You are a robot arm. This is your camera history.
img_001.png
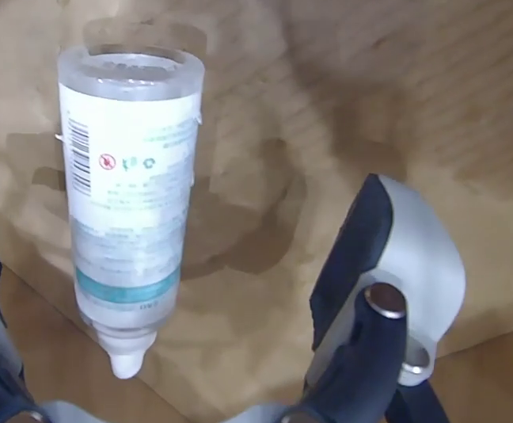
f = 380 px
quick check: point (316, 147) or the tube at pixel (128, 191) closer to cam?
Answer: The tube at pixel (128, 191).
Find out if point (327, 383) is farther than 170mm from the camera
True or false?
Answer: False.
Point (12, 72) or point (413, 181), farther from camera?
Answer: Point (413, 181).
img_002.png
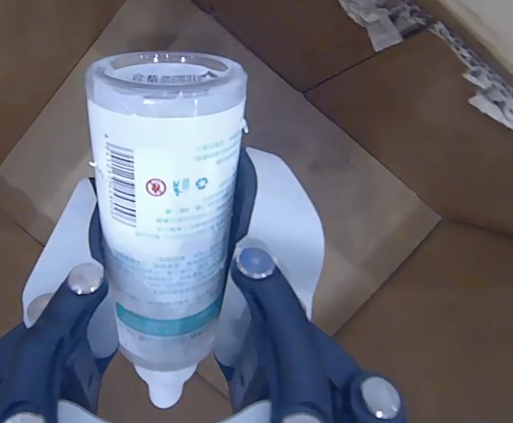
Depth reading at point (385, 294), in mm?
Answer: Approximately 313mm.
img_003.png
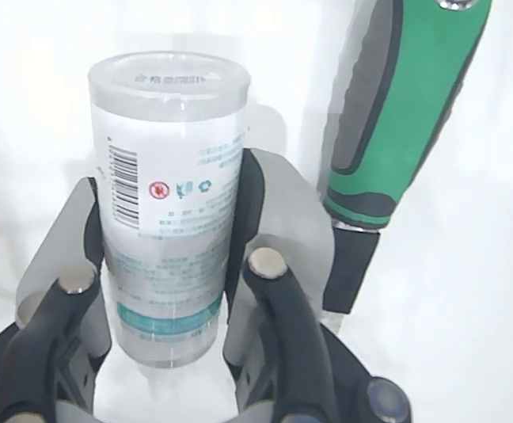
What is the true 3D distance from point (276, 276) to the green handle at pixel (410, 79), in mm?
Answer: Approximately 62mm.
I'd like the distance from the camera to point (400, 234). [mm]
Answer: Approximately 158mm.
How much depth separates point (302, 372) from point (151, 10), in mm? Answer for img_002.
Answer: Approximately 179mm.
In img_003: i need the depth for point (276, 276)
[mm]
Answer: Approximately 88mm.
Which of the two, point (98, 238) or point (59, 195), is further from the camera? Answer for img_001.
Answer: Point (59, 195).
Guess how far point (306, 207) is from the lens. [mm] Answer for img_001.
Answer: Approximately 156mm.
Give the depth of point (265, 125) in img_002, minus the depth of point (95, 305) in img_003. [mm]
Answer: 202mm.
